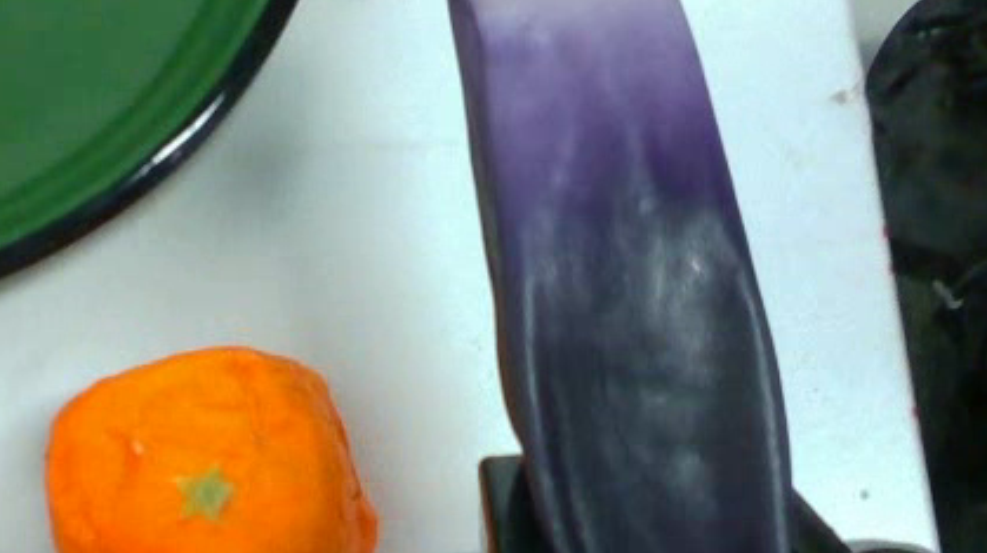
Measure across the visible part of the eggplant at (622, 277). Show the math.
Physical size ~ 2.9 cm
Endpoints: (496, 295), (750, 259)
Size in the image = sqrt((750 - 496)**2 + (295 - 259)**2) = 257 px
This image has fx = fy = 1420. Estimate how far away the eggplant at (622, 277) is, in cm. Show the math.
Depth = focal length * physical size / size in the image = 1420 * 2.9 / 257 = 16.0 cm
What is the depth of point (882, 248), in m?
0.306
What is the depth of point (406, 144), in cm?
31.4
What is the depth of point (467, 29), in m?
0.172
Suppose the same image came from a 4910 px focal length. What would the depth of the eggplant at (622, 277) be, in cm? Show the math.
Depth = focal length * physical size / size in the image = 4910 * 2.9 / 257 = 55.4 cm
